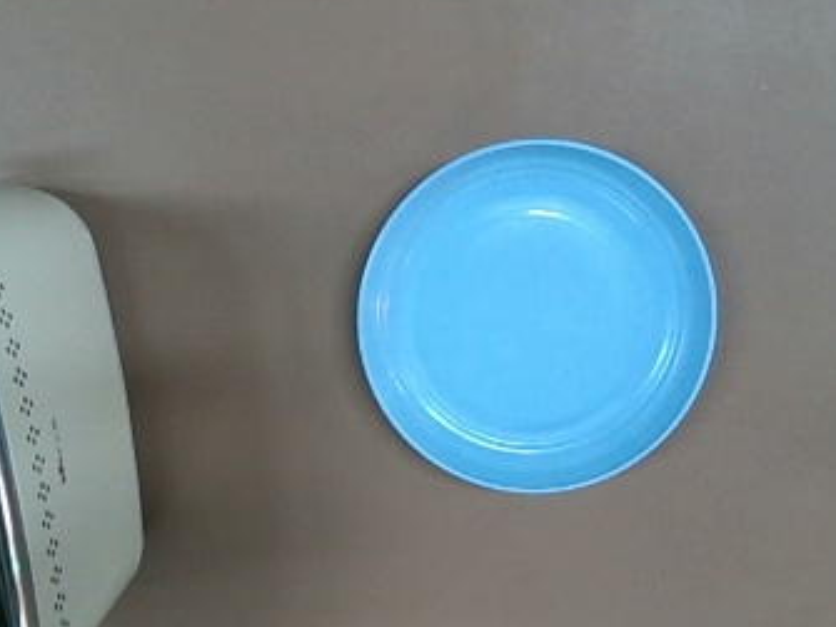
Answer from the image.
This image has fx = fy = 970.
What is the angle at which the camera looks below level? About 81 deg.
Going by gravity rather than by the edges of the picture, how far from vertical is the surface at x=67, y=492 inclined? About 1 deg.
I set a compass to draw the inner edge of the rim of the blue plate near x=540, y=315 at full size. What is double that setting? About 18.4 centimetres.
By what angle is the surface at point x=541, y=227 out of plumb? About 87 deg.
